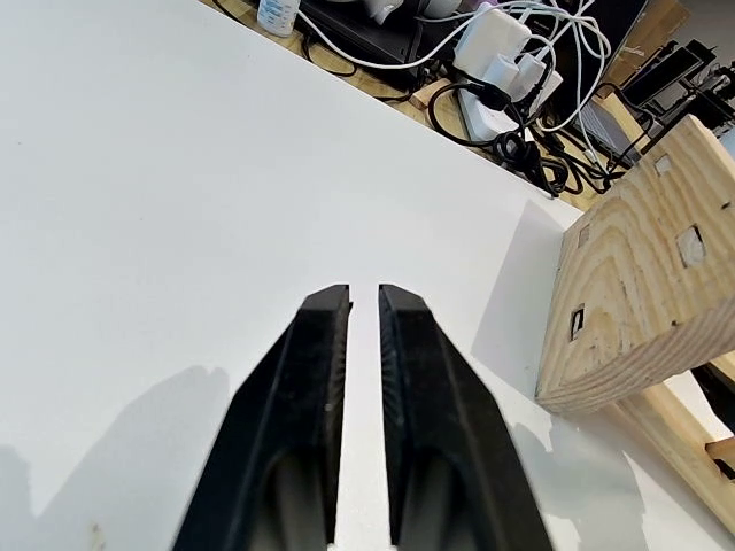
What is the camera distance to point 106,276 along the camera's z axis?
15.7 cm

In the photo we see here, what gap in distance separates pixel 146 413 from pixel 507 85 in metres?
0.529

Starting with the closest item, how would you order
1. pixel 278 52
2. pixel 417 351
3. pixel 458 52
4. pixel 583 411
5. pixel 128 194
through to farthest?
pixel 417 351 < pixel 128 194 < pixel 583 411 < pixel 278 52 < pixel 458 52

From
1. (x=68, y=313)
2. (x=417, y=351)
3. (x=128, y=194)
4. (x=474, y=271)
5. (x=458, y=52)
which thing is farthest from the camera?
(x=458, y=52)

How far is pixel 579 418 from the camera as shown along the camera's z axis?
24.0cm

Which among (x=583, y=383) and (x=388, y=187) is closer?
(x=583, y=383)

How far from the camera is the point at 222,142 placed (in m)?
0.237

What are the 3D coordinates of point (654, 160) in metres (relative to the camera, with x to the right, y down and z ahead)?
(0.228, -0.099, 0.274)

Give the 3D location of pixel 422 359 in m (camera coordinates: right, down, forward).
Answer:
(0.011, 0.014, 0.065)

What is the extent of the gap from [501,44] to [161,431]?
0.554 m

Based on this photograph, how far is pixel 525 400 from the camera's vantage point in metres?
0.228

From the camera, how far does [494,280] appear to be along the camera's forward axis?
0.285m

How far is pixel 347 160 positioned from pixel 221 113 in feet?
0.324

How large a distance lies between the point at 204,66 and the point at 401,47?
0.879 ft

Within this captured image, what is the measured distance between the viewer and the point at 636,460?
241mm

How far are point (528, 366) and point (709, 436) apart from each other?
0.461ft

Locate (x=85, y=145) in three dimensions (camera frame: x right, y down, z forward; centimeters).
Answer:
(-15.3, -7.7, 19.1)

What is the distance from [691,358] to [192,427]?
234mm

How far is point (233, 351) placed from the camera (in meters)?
0.161

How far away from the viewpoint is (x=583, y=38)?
46.7 cm

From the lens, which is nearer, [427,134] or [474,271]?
[474,271]

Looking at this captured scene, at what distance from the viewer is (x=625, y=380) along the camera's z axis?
0.638ft

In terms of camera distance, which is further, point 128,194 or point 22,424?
point 128,194
